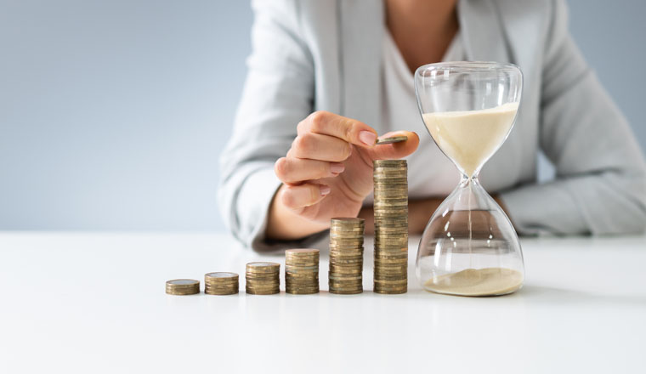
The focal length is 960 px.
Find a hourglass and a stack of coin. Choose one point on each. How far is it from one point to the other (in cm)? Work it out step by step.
Hourglass: pixel (469, 210), depth ≈ 65.7 cm
Stack of coin: pixel (391, 226), depth ≈ 65.6 cm
Difference in the image plane ≈ 5.5 cm
Depth difference = 65.7 - 65.6 = 0.1 cm
Distance = √(difference in the image plane² + depth difference²) = √(5.5² + 0.1²) = 5.5 cm
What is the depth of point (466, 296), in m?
0.66
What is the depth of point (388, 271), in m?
0.66
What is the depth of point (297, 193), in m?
0.72
